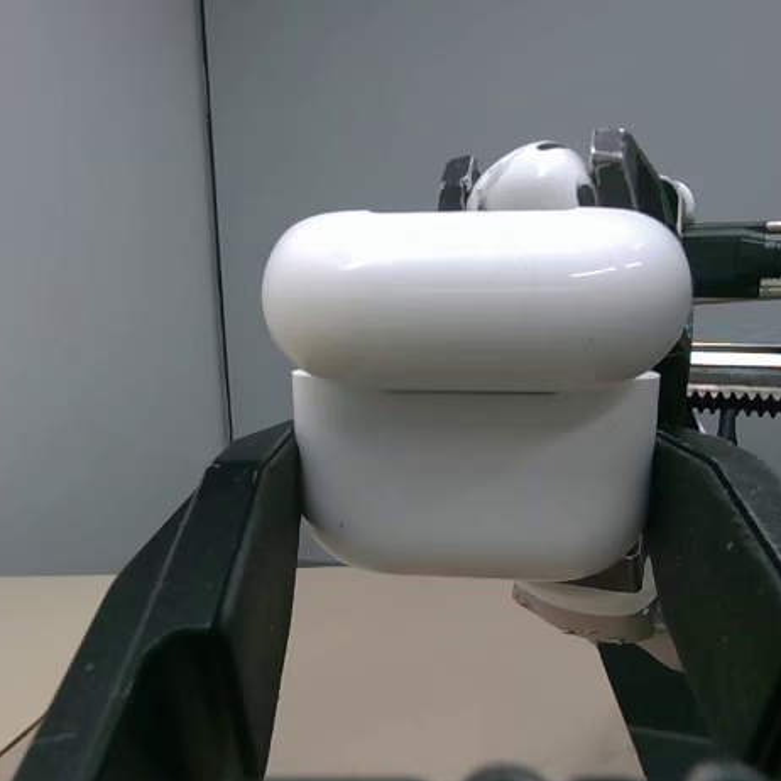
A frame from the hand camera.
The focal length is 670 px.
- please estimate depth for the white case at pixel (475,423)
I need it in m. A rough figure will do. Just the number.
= 0.09
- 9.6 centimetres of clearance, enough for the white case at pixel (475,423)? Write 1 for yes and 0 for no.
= 1
